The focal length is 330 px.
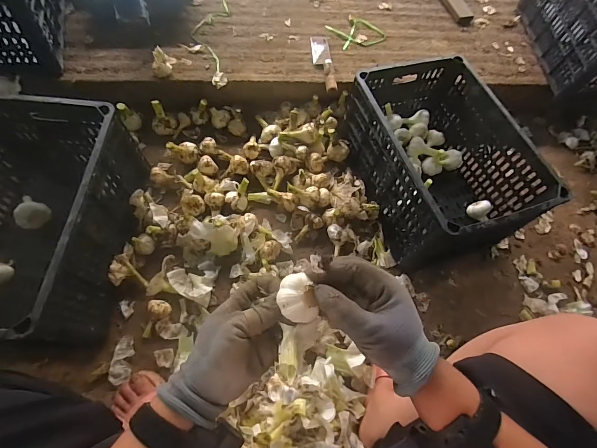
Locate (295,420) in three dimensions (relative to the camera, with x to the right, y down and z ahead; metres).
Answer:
(-0.005, 0.344, 0.569)

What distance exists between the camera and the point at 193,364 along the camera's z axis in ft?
0.942

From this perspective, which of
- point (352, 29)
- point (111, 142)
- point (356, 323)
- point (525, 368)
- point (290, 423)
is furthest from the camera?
point (352, 29)

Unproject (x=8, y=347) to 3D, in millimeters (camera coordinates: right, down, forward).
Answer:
(-626, 267, 703)

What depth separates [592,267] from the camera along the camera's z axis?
2.790 ft

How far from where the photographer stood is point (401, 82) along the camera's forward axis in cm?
83.1

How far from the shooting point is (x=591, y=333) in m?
0.318

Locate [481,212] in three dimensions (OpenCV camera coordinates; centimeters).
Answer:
(45.6, -3.0, 81.2)

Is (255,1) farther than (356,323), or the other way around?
(255,1)

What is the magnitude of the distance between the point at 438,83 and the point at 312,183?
45.2cm

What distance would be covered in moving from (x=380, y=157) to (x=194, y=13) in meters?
0.740

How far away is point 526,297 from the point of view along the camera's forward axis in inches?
31.54

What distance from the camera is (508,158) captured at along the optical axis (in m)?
0.756

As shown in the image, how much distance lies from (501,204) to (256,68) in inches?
28.96

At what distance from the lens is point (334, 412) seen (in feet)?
1.955

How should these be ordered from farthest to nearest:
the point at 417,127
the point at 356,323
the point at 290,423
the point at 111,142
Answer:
the point at 417,127
the point at 111,142
the point at 290,423
the point at 356,323

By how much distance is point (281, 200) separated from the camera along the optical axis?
2.700 ft

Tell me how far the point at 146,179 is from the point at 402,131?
687mm

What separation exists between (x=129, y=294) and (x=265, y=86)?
0.634m

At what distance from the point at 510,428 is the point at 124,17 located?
108.3 centimetres

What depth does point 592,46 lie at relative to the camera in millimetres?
857

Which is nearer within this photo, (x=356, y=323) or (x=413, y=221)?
(x=356, y=323)

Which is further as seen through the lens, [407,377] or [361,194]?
[361,194]
